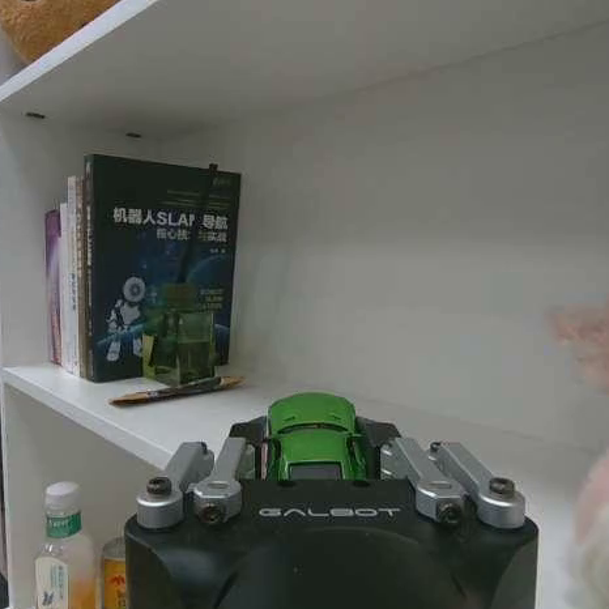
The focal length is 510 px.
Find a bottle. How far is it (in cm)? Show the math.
Location: (64, 565)
Edges: (38, 554), (93, 554)
Size in pixels = 93 − 38 = 55 px
True size ≈ 6.4 cm
Distance from the camera = focal length × true size ÷ size in pixels = 510 × 6.4 ÷ 55 = 59.3 cm
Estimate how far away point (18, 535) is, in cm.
69.9
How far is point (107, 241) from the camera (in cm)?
58.3
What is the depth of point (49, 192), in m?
0.686
